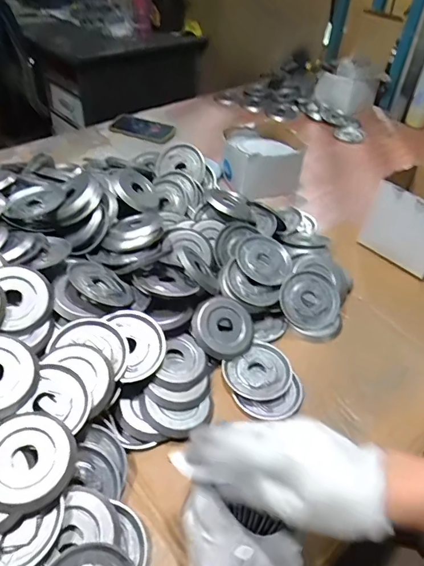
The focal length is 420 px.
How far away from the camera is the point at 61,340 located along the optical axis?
470mm

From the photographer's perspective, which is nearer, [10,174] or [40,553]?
[40,553]

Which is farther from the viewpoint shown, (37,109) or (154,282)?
(37,109)

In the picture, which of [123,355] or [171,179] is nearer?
[123,355]

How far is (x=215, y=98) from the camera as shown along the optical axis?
1.470 metres

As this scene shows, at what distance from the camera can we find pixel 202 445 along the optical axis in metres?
0.372

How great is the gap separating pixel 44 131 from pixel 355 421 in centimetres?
230.8

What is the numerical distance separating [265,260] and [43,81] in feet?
6.466

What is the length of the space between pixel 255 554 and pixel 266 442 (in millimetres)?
83

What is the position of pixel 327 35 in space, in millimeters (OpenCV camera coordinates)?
(438, -935, 1578)

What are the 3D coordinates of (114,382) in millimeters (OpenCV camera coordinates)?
(-105, 106, 448)

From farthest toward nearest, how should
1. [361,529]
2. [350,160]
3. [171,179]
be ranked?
1. [350,160]
2. [171,179]
3. [361,529]

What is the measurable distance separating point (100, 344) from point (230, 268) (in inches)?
8.39

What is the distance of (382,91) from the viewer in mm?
1580

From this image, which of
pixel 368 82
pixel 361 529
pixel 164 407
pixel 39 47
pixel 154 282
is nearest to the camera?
pixel 361 529

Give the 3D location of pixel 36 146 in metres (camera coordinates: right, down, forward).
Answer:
(-0.442, -0.343, 1.052)

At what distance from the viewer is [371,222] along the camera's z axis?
0.729m

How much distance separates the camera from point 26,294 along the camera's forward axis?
18.85 inches

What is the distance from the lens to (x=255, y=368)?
0.531m

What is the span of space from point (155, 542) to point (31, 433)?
0.514 feet

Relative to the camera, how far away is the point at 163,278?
549 mm

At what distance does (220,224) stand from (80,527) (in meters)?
0.441

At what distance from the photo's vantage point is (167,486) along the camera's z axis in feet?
1.411
